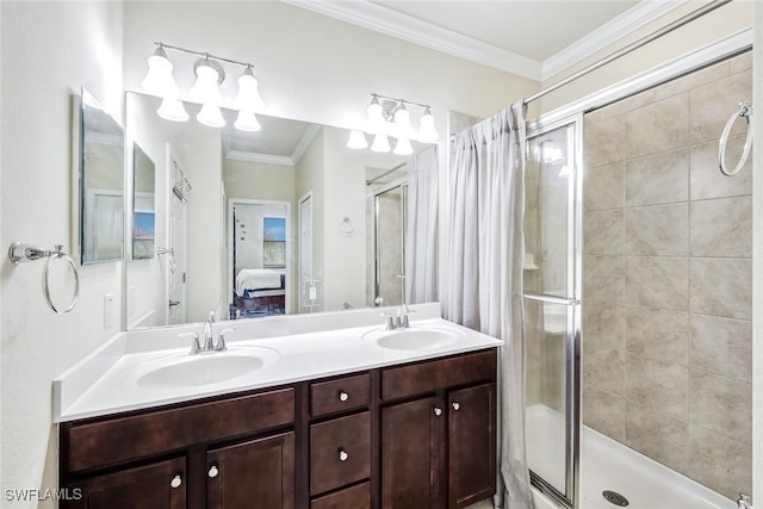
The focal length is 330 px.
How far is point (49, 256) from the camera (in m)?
0.74
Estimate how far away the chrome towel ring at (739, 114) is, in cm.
114.6
